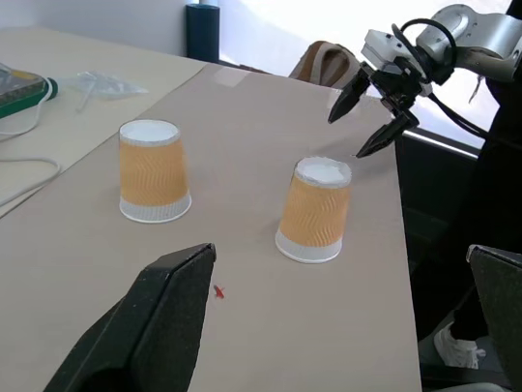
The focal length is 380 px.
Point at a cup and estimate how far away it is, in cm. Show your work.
Pixel: (156, 196)
Endpoints: (155, 120), (155, 223)
Size in the image = 223 - 120 = 103 px
Real size ≈ 9.9 cm
Distance from the camera = focal length * real size / size in the image = 380 * 9.9 / 103 = 36.5 cm
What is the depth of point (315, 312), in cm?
31.9
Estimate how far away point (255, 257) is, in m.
0.358
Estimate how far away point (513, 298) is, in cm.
8.2
